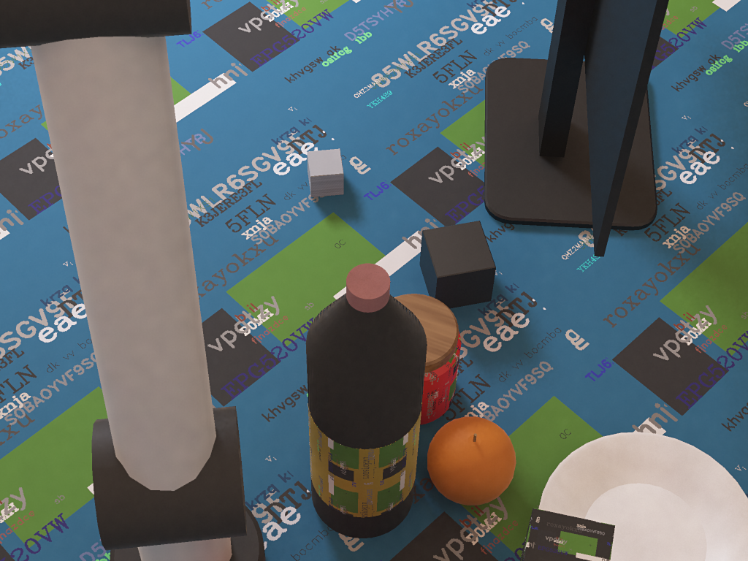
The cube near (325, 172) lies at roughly 1.38 m from the camera.
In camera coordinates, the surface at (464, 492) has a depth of 1.17 m.
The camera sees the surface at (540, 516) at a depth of 1.01 m.
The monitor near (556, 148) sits 1.42 m from the camera.
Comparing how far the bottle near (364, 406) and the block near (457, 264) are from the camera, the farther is the block.
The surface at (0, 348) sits 1.29 m from the camera.
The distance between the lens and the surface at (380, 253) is 1.36 m.
